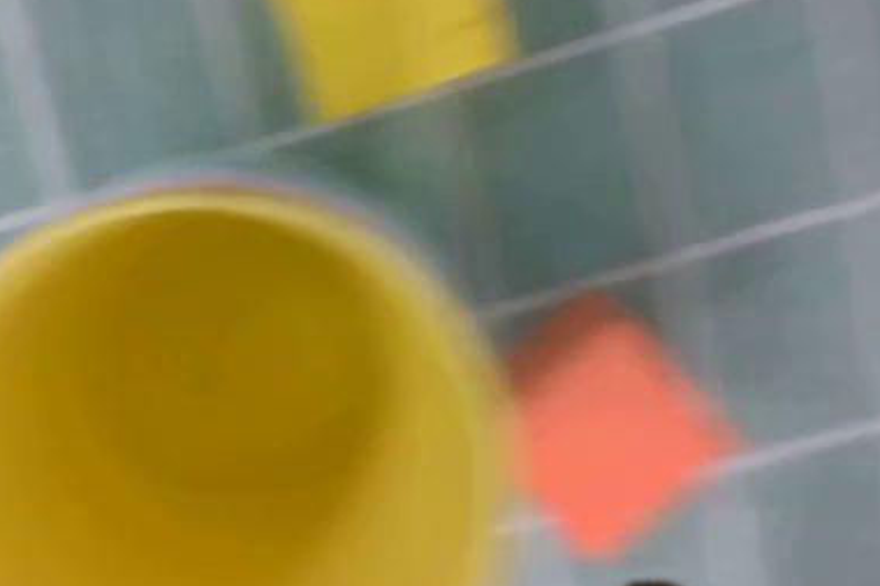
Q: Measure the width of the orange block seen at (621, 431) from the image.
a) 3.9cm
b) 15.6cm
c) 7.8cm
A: a
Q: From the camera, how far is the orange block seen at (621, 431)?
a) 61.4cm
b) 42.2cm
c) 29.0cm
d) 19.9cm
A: c
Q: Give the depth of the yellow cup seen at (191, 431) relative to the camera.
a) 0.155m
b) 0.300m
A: b
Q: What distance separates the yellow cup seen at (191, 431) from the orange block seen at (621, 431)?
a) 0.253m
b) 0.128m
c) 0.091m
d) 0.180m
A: c
